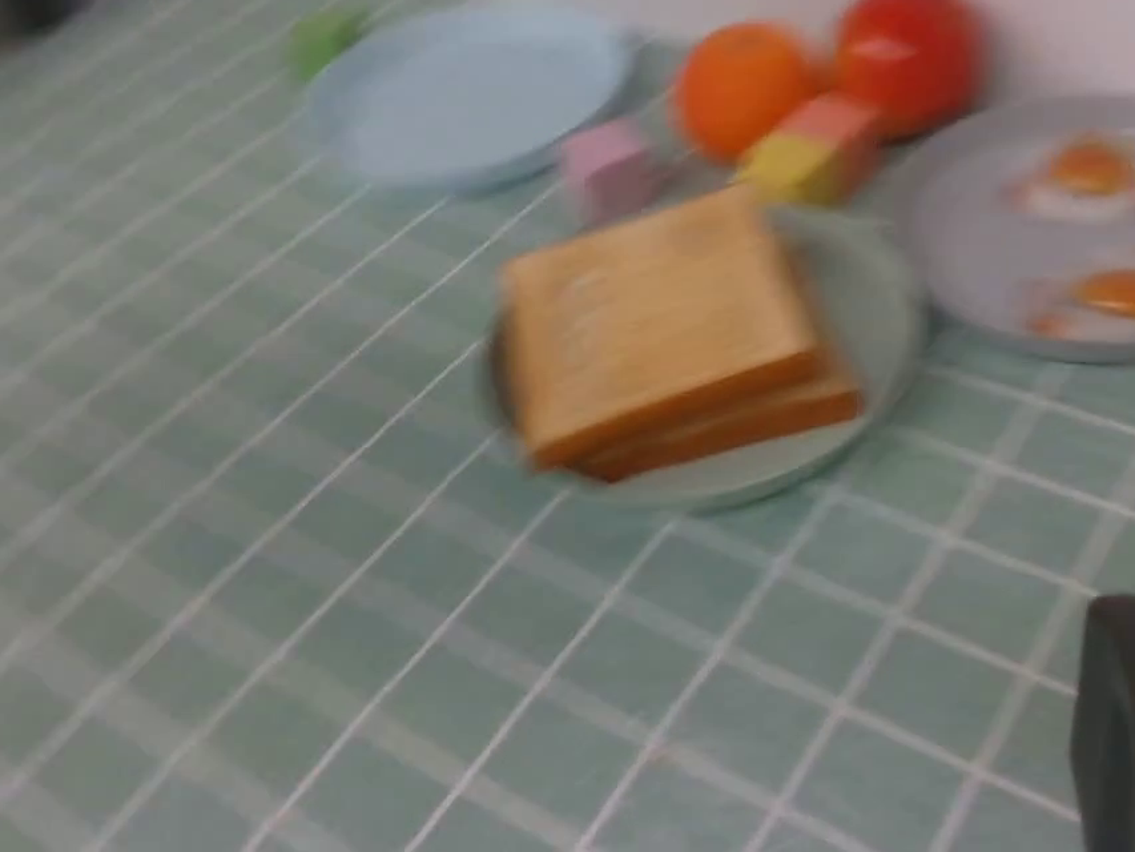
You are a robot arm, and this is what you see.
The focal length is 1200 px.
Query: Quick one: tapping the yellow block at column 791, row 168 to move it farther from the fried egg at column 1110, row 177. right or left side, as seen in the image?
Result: right
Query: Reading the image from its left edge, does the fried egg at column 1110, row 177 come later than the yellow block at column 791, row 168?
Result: yes
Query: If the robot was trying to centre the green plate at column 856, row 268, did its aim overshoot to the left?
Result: yes
